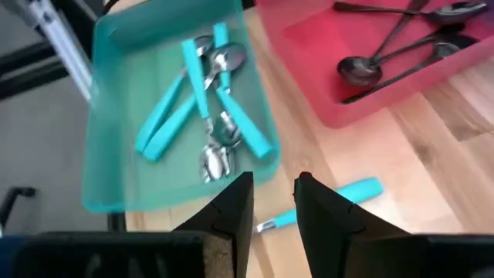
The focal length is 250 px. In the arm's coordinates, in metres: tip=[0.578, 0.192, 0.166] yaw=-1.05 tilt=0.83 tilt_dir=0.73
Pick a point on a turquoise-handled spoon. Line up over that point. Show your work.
Turquoise-handled spoon: pixel (364, 190)
Spot straight below the gripper: (295, 226)
Error right in the image ≈ 0.068 m
Error up in the image ≈ 0.030 m
Image right, in the arm's axes = (cos(yaw), sin(yaw)) = (cos(-1.05), sin(-1.05)) = (0.498, -0.867)
Image up, in the arm's axes = (-sin(yaw), cos(yaw)) = (0.867, 0.498)
Move = error right * image right + error up * image up = 0.068 * (0.498, -0.867) + 0.030 * (0.867, 0.498) = (0.060, -0.044) m
Goal = tip + move = (0.578, 0.192) + (0.060, -0.044) = (0.638, 0.148) m
Length of the move = sqrt(0.060^2 + (-0.044)^2) = 0.074 m
Lined up before moving (within 0.02 m)? 0.074 >= 0.02, so no
